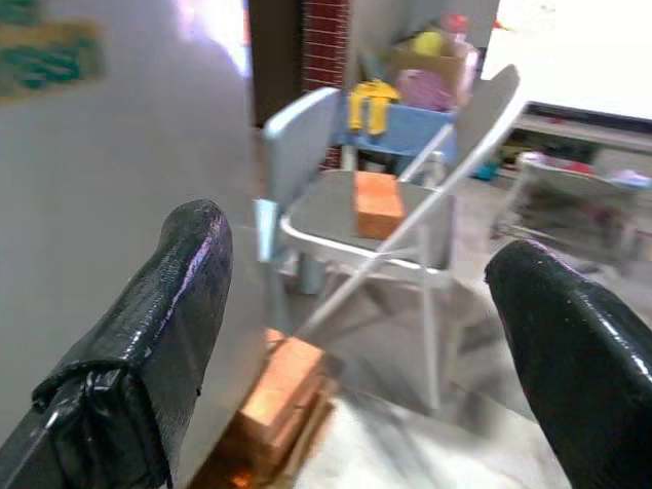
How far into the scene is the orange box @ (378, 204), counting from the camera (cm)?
85.6 centimetres.
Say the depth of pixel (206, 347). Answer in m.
0.079 metres.
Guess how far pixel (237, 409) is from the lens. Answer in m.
0.738 metres.
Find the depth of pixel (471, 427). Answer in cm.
92.5 centimetres.
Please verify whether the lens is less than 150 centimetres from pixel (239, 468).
Yes.
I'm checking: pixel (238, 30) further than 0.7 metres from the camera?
No.
